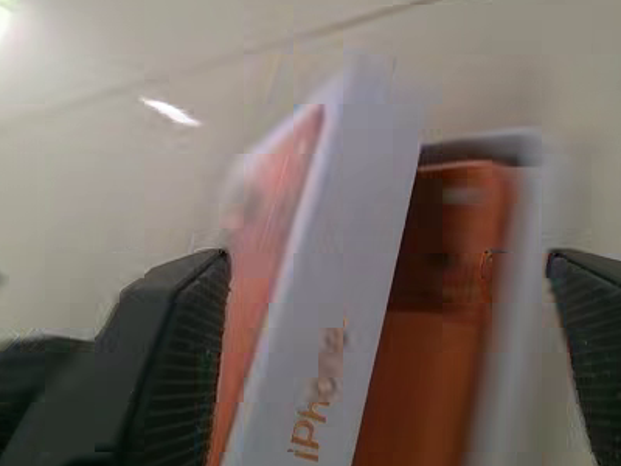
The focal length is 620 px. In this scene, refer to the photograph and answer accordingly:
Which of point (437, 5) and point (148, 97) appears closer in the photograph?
point (437, 5)

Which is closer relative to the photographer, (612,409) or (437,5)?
(612,409)

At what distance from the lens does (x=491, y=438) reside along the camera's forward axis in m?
0.149

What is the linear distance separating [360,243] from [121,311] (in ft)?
0.268

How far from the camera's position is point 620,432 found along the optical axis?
7.6 cm

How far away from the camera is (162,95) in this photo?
0.394m

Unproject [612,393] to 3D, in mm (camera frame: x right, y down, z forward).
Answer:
(39, 21, 78)

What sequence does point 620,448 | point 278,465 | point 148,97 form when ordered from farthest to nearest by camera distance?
1. point 148,97
2. point 278,465
3. point 620,448

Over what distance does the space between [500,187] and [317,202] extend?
0.054 metres

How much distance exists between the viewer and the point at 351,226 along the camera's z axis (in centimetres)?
14.8

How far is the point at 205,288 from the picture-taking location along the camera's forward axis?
85 mm

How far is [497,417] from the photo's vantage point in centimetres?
15.1

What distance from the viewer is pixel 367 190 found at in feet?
0.499

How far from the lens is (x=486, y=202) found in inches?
6.48

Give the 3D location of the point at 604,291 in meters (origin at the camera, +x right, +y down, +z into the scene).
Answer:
(0.040, 0.008, 0.081)

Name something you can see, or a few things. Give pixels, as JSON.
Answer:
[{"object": "phone", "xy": [424, 399]}, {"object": "white box", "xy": [519, 274]}]

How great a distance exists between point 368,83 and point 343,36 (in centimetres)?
14.3
